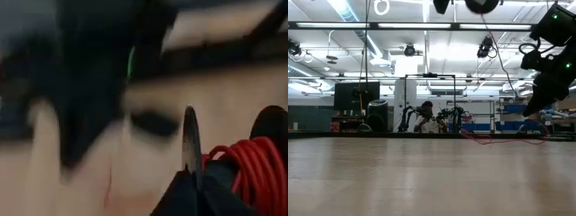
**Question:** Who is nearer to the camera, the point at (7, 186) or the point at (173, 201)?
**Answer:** the point at (173, 201)

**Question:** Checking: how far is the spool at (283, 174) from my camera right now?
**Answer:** 127mm

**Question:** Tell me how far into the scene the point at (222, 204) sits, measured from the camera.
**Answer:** 79mm

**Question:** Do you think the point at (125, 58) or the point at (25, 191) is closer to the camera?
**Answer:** the point at (125, 58)

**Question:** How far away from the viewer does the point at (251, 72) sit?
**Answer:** 546mm

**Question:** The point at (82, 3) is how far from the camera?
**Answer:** 234mm

